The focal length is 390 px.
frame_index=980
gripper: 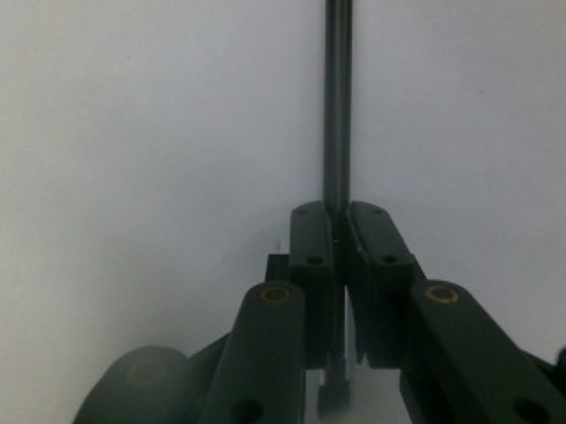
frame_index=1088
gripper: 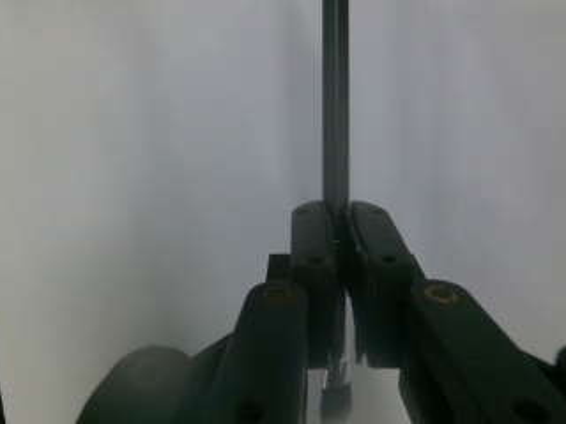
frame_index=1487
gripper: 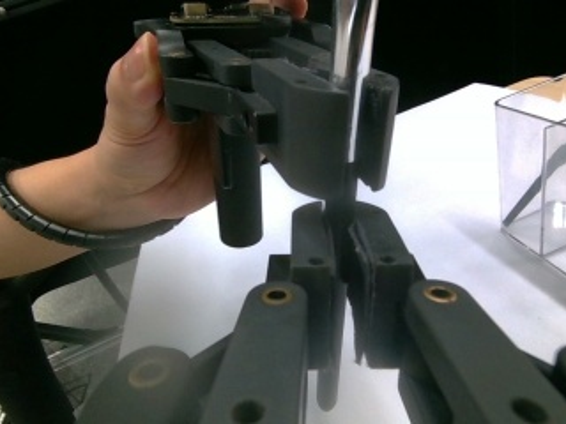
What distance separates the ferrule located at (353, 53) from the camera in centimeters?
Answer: 8.2 centimeters
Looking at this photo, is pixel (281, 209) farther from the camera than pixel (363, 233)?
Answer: yes
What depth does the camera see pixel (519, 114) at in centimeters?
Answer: 21.2 centimeters
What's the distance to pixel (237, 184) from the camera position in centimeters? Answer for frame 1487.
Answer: 19.8 centimeters
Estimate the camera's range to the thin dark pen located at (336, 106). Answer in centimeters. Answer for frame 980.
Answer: 10.3 centimeters
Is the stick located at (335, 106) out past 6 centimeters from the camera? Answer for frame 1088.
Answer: yes
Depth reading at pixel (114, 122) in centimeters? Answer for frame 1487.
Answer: 16.9 centimeters
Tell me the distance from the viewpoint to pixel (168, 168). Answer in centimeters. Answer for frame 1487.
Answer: 20.0 centimeters
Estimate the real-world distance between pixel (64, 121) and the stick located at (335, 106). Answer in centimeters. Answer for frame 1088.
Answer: 13.8 centimeters
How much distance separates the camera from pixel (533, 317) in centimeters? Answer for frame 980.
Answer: 10.5 centimeters
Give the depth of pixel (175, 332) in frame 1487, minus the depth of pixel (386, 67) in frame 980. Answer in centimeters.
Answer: 19.6 centimeters
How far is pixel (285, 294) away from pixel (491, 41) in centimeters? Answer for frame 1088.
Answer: 14.6 centimeters
